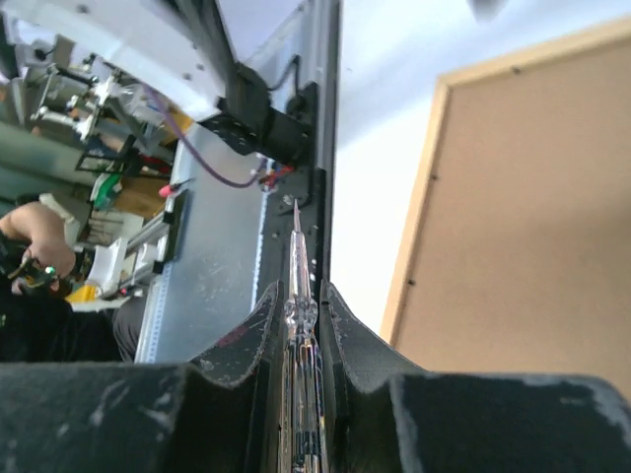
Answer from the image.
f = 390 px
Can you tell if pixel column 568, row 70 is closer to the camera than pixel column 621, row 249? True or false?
False.
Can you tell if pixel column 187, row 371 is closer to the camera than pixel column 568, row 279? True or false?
True.
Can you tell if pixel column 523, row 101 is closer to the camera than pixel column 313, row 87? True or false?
True.
